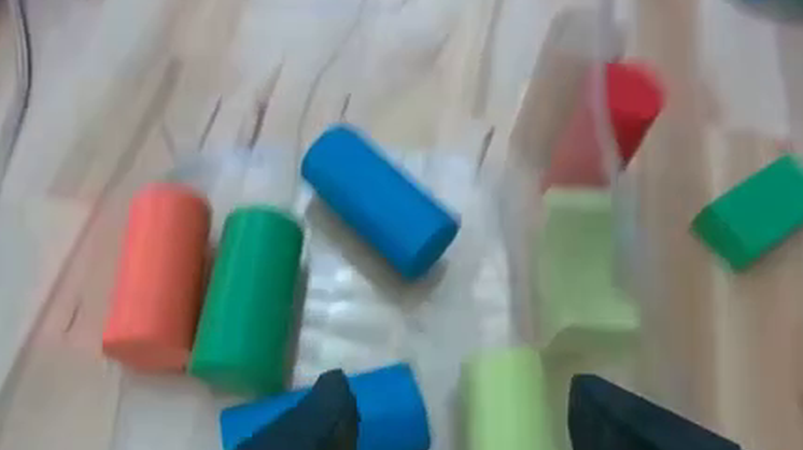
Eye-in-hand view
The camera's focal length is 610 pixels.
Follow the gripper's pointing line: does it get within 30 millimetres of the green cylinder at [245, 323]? No.
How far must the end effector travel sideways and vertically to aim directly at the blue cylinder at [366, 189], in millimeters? Left by 26 millimetres, then up by 17 millimetres.
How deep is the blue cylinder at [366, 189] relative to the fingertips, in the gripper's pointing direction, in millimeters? 132 millimetres.
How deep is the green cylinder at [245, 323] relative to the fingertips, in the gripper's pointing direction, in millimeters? 87 millimetres.
